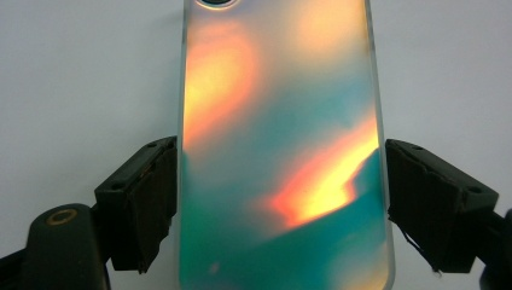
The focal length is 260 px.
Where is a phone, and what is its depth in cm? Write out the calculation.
Pixel: (285, 230)
Opposite edges: (181, 144), (382, 144)
Size in the image = 382 - 181 = 201 px
Actual size ≈ 6.2 cm
Distance from the camera = focal length * actual size / size in the image = 260 * 6.2 / 201 = 8.0 cm
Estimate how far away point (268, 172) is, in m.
0.077
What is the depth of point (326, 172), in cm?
7.8
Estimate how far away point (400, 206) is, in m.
0.078
